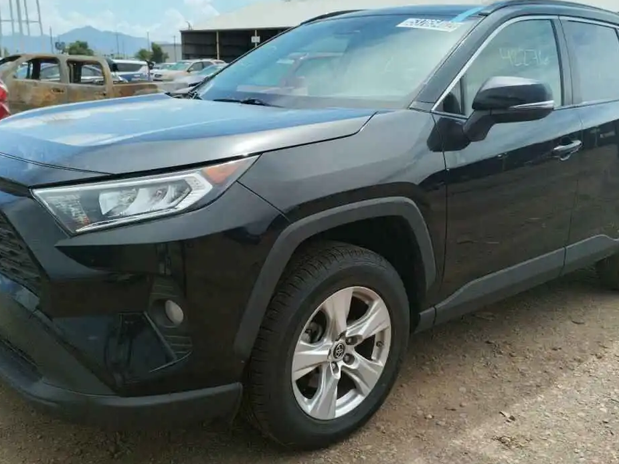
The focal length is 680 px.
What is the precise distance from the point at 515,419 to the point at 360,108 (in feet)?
4.97

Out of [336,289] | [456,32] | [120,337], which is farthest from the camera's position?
[456,32]

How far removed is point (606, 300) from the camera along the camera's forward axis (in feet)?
14.7

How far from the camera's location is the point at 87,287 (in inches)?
82.9

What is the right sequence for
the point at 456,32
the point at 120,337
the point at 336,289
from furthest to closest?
the point at 456,32 → the point at 336,289 → the point at 120,337

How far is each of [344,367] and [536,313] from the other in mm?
2012

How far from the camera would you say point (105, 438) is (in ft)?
9.03

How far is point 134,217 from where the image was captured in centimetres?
212

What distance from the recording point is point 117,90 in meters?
12.1

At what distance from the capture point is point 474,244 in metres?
3.04

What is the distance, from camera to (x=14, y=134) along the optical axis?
8.64ft

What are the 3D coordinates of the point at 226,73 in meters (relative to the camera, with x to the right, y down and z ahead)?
(-0.46, -0.88, 3.85)

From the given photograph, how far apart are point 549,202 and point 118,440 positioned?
7.56ft

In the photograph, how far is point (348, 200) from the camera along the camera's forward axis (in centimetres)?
250

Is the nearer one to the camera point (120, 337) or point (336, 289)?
point (120, 337)

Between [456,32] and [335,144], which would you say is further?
[456,32]

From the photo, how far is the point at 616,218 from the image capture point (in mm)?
4048

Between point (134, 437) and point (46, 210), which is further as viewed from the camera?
point (134, 437)

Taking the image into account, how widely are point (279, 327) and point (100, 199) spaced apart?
0.72m

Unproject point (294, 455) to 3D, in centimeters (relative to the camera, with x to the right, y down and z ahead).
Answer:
(-6, 87, 263)

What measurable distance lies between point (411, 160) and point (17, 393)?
167cm

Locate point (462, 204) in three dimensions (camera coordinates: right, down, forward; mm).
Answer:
(660, -119, 2917)

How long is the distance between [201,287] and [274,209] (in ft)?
1.17
